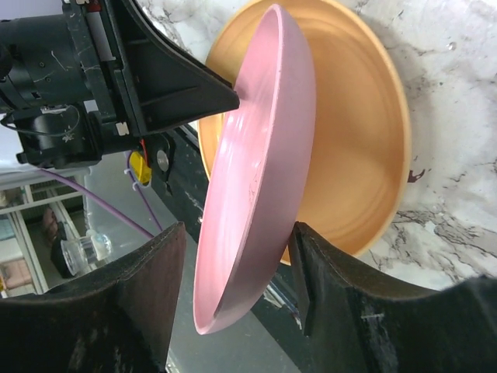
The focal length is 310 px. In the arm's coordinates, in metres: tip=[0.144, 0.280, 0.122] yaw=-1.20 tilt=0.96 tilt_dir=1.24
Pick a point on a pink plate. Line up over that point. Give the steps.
Pink plate: pixel (238, 280)
Going straight down, the gripper lands at: (350, 184)
Error right in the image: about 0.025 m (as if seen from straight overhead; perspective puts the point's pixel left of the landing spot)
Error up in the image: about -0.008 m
Image right, in the arm's axes = (cos(yaw), sin(yaw)) = (cos(-1.20), sin(-1.20)) = (0.362, -0.932)
Image up, in the arm's axes = (-sin(yaw), cos(yaw)) = (0.932, 0.362)
Move = error right * image right + error up * image up = 0.025 * (0.362, -0.932) + (-0.008) * (0.932, 0.362) = (0.002, -0.026) m
New position = tip + move = (0.144, 0.280) + (0.002, -0.026) = (0.146, 0.254) m
Distance to move = sqrt(0.002^2 + (-0.026)^2) = 0.026 m
Lined up before moving (within 0.02 m)? 0.026 >= 0.02, so no
